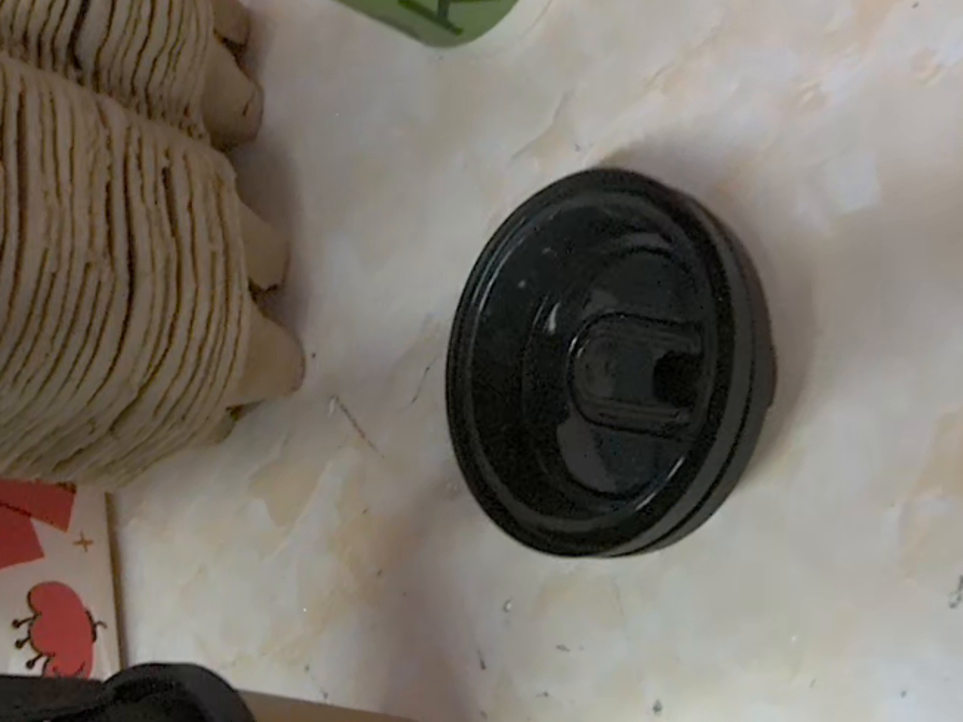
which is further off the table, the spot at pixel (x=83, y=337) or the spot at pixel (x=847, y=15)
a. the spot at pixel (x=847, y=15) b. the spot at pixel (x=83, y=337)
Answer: b.
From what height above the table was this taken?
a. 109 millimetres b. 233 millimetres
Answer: b.
